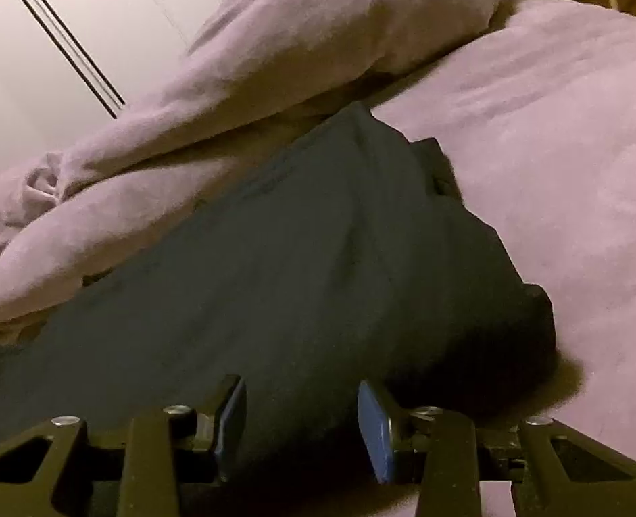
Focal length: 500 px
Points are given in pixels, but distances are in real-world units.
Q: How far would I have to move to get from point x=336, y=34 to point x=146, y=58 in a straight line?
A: 162.7 cm
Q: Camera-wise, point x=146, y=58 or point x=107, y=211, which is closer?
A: Point x=107, y=211
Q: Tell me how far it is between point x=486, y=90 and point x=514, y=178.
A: 14.7 cm
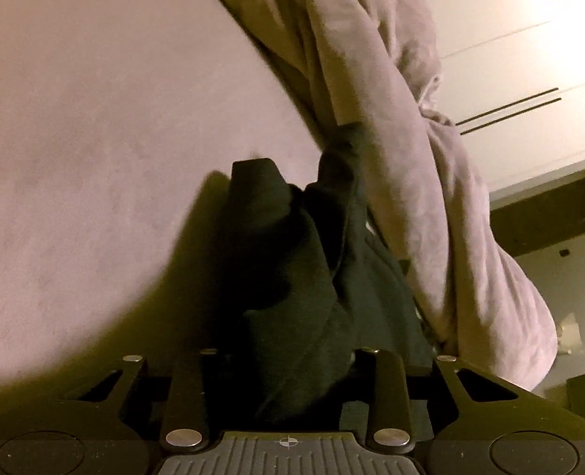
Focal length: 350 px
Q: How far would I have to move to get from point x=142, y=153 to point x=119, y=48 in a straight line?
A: 9.1 cm
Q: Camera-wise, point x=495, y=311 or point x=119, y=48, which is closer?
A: Point x=119, y=48
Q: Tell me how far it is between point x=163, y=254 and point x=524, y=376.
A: 72.4 cm
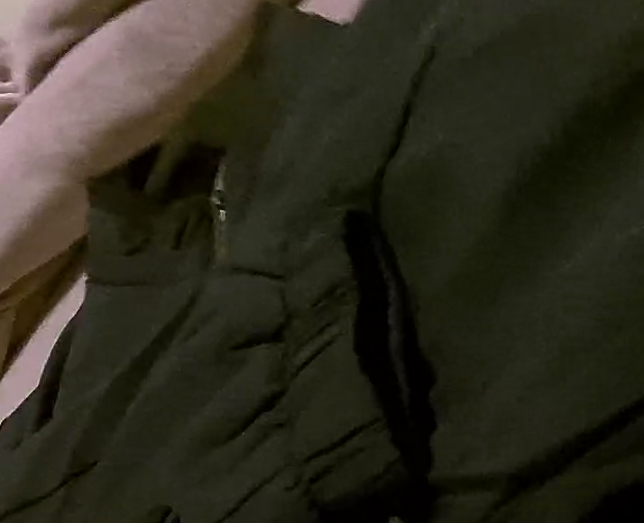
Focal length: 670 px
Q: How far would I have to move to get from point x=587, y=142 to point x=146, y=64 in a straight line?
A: 40.5 cm
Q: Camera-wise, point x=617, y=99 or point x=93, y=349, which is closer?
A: Point x=617, y=99
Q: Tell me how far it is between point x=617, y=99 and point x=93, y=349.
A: 31.0 cm
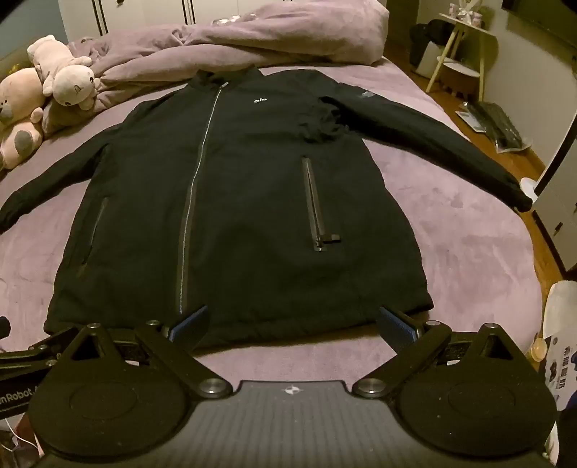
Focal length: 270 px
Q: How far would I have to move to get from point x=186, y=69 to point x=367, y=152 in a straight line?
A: 66.3 cm
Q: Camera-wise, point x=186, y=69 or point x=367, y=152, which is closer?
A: Point x=367, y=152
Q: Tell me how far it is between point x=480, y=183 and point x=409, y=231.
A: 22.9 cm
